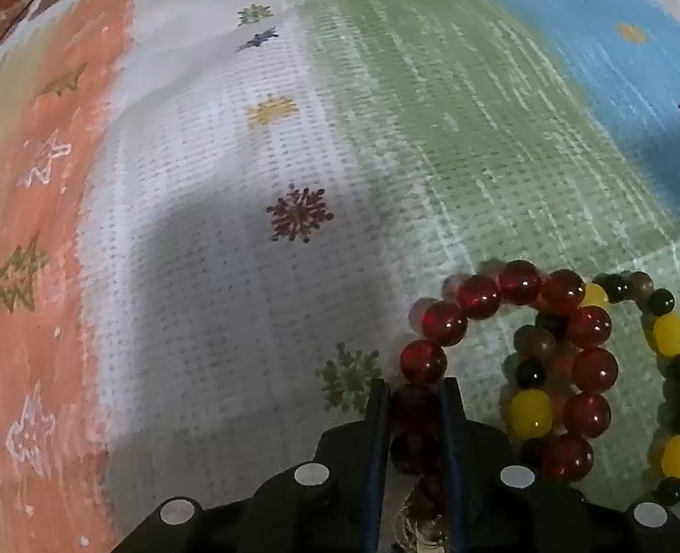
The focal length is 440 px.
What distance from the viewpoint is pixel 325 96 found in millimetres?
177

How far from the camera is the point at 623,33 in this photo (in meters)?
0.18

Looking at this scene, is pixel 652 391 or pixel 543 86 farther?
pixel 543 86

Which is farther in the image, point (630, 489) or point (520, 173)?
point (520, 173)

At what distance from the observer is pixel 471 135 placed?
0.514 feet

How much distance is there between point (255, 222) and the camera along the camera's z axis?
6.01 inches

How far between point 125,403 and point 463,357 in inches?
4.41

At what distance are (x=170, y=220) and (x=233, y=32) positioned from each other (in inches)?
5.11

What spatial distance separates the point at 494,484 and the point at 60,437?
14.7 cm

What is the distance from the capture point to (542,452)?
102 millimetres

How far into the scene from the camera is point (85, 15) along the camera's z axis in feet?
0.93

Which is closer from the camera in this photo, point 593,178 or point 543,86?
point 593,178

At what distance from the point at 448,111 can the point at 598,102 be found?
71 millimetres

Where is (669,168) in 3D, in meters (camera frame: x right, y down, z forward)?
(0.133, -0.047, 0.138)

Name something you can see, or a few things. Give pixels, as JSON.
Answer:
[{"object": "red bead bracelet", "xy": [519, 346]}]

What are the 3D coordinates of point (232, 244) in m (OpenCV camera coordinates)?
(-0.038, -0.011, 0.150)

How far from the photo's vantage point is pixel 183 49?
218 mm

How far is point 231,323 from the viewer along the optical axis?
13.8 cm
